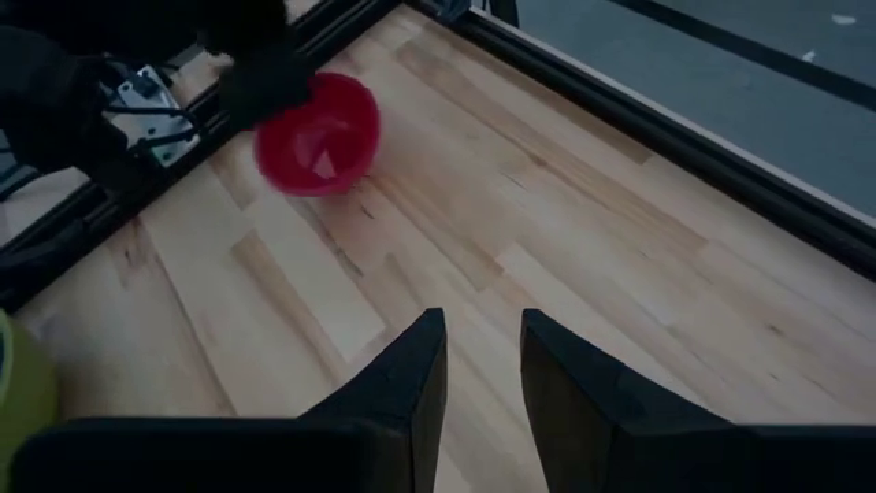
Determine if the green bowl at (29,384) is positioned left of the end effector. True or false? True.
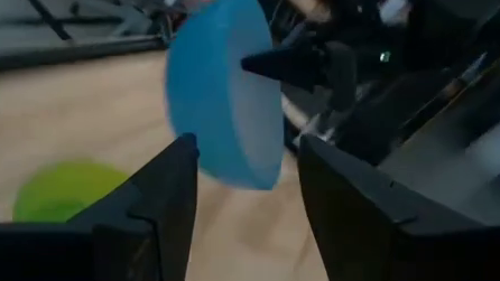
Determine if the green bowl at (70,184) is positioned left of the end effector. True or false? True.
